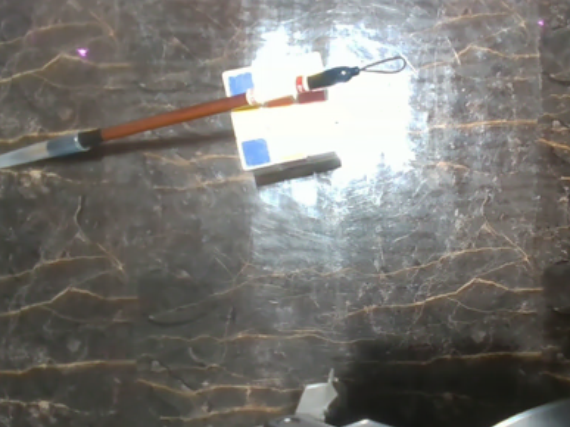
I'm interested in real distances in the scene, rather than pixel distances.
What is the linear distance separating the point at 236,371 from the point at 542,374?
0.195m

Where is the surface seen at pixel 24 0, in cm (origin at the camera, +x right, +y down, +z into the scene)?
(-16.2, -13.3, 44.4)

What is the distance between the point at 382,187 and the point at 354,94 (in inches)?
2.42

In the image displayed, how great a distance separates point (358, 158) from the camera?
1.384 feet

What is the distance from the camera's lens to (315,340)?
1.390ft

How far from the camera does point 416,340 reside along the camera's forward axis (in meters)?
0.417

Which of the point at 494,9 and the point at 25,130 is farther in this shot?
the point at 25,130

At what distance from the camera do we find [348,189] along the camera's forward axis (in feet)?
1.386

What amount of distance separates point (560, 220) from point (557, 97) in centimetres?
7.7

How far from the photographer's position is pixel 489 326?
16.22 inches

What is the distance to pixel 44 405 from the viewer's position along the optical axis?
17.37 inches

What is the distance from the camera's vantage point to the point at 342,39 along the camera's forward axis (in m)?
0.423

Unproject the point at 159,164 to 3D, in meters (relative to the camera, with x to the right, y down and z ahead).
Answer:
(-0.079, -0.031, 0.435)

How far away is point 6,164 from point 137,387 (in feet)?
0.537

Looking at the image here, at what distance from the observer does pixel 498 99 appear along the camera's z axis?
413 mm

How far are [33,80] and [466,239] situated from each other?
0.956ft

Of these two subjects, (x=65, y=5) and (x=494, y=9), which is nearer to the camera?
(x=494, y=9)

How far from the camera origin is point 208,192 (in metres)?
0.432

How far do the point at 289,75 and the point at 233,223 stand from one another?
0.110 metres

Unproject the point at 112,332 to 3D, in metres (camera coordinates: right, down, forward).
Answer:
(-0.109, 0.076, 0.437)
